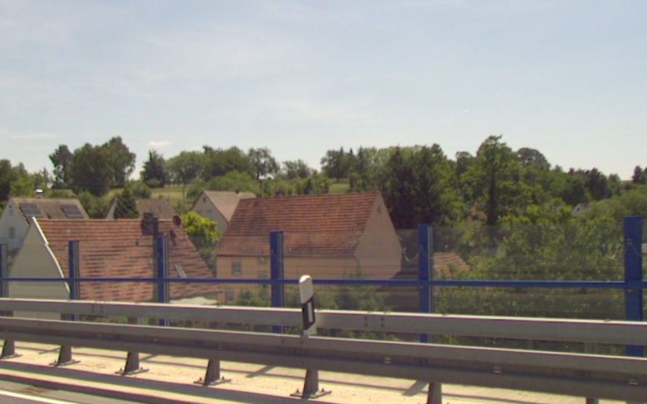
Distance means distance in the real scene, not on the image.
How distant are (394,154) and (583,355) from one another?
75.7m

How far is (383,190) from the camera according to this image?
81327 mm

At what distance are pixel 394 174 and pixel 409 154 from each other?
287cm

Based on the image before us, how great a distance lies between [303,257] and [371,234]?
6053mm

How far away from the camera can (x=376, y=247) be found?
2705 inches

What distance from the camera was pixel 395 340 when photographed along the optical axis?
22.4ft

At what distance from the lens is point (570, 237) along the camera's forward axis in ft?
126

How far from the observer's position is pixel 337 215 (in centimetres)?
6976

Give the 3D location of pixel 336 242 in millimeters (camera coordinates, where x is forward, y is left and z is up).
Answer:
(67486, -1042, -3326)

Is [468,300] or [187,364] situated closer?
[187,364]

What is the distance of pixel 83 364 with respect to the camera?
9.89m

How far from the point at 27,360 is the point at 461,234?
242ft

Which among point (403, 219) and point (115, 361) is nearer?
point (115, 361)

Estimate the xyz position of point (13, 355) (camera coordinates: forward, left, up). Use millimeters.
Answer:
(10672, 4386, -2106)

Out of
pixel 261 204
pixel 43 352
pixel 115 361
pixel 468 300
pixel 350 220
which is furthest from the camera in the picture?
pixel 261 204

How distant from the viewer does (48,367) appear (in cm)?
986

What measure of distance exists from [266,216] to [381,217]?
11274 millimetres

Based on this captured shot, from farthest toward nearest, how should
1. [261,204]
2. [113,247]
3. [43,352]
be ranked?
[261,204]
[113,247]
[43,352]

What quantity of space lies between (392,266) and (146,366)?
6246 cm

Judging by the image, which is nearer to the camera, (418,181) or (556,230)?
(556,230)

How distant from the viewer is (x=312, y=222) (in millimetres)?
70631

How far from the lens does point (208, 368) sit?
9.20 metres

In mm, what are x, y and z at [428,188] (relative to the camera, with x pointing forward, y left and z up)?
(78293, -10008, 1190)
